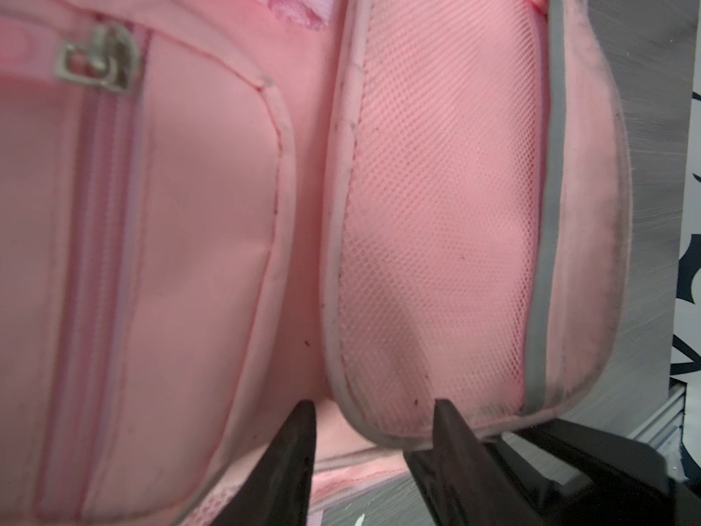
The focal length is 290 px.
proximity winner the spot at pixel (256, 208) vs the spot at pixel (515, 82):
The spot at pixel (256, 208)
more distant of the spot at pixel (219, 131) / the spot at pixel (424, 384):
The spot at pixel (424, 384)
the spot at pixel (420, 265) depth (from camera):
10.3 cm
